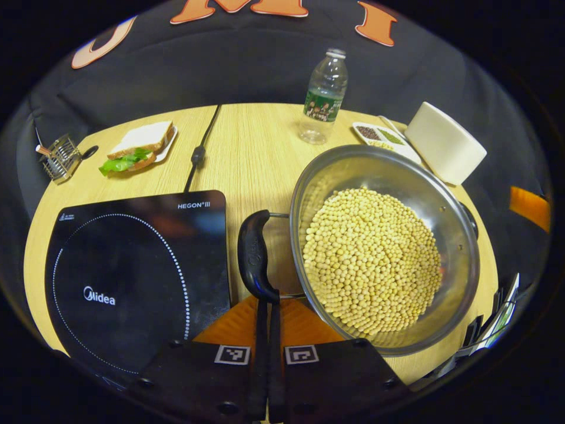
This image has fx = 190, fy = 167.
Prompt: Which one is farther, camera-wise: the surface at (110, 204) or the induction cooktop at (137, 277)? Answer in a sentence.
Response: From the camera's viewpoint, the farther of the surface at (110, 204) and the induction cooktop at (137, 277) is the surface at (110, 204).

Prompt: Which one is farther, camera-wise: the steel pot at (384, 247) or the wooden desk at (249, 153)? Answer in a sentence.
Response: From the camera's viewpoint, the farther of the steel pot at (384, 247) and the wooden desk at (249, 153) is the wooden desk.

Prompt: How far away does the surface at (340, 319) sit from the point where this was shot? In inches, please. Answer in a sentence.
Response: Looking through the camera, the surface at (340, 319) is about 5.7 inches away.

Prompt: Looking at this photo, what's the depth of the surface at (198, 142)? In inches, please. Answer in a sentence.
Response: In this image, the depth of the surface at (198, 142) is roughly 11.5 inches.

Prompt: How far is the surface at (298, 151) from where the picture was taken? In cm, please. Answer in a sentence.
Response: Seen from the camera, the surface at (298, 151) lies at a depth of 30.9 centimeters.

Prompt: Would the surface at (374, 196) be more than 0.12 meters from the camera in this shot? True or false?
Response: true

